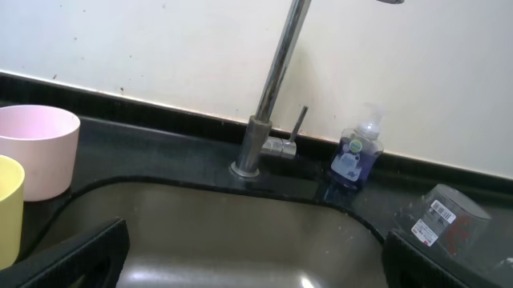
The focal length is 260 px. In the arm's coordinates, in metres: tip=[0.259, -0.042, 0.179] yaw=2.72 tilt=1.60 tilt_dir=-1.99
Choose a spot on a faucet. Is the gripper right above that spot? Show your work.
Faucet: at (268, 104)
Where the gripper would land: below the picture
Error right in the picture ≈ 0.025 m
Error up in the picture ≈ 0.296 m
Picture right, in the arm's axes = (cos(yaw), sin(yaw)) = (cos(2.72), sin(2.72)) = (-0.912, 0.409)
Picture up, in the arm's axes = (-sin(yaw), cos(yaw)) = (-0.409, -0.912)
Move = error right * picture right + error up * picture up = 0.025 * (-0.912, 0.409) + 0.296 * (-0.409, -0.912) = (-0.144, -0.260) m
Goal = tip + move = (0.259, -0.042) + (-0.144, -0.260) = (0.115, -0.302) m
Distance to move = sqrt((-0.144)^2 + (-0.260)^2) = 0.297 m
Lined up (within 0.02 m)? 0.297 >= 0.02, so no
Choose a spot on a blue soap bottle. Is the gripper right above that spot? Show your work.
Blue soap bottle: at (357, 156)
Where the gripper would land: below the picture
Error right in the picture ≈ 0.213 m
Error up in the picture ≈ 0.346 m
Picture right, in the arm's axes = (cos(yaw), sin(yaw)) = (cos(2.72), sin(2.72)) = (-0.912, 0.409)
Picture up, in the arm's axes = (-sin(yaw), cos(yaw)) = (-0.409, -0.912)
Move = error right * picture right + error up * picture up = 0.213 * (-0.912, 0.409) + 0.346 * (-0.409, -0.912) = (-0.336, -0.228) m
Goal = tip + move = (0.259, -0.042) + (-0.336, -0.228) = (-0.077, -0.270) m
Distance to move = sqrt((-0.336)^2 + (-0.228)^2) = 0.406 m
Lined up (within 0.02 m)? 0.406 >= 0.02, so no
